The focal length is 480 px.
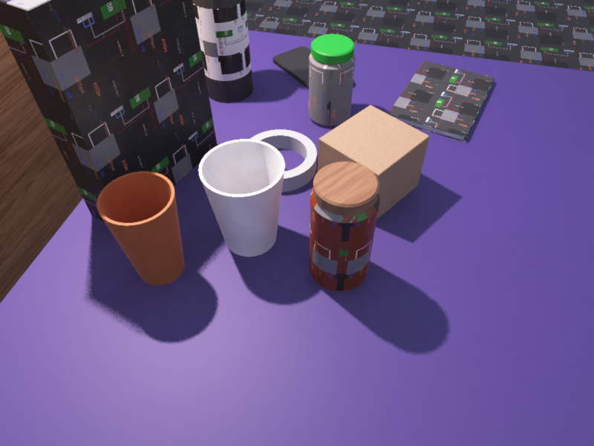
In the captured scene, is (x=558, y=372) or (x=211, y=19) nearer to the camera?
(x=558, y=372)

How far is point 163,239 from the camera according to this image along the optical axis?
473 mm

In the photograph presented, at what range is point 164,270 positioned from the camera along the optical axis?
50.8cm

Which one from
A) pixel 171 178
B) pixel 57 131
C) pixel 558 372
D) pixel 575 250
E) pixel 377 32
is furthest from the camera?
pixel 377 32

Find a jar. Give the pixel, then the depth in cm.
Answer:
[331,79], 65.1 cm

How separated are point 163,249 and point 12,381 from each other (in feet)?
0.62

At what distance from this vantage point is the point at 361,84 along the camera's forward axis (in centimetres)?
79.2

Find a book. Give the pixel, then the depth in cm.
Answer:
(442, 100), 74.2 cm

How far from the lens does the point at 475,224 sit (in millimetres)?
584

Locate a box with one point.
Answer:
[378,152]

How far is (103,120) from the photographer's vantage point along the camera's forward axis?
0.49 m

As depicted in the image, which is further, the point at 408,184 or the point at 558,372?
the point at 408,184

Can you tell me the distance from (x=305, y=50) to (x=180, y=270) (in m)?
0.50

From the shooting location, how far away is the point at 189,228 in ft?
1.92

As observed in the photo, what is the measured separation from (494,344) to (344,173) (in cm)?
23.0

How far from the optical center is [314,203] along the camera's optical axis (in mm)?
445

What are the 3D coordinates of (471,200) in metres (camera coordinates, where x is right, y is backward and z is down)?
(0.224, -0.612, -0.029)

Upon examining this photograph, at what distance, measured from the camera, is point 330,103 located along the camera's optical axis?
680 mm

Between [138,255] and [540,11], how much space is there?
267.1 cm

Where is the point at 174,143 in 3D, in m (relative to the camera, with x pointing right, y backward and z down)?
(-0.155, -0.599, -0.100)

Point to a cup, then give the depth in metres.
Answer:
(242, 176), 0.549 metres
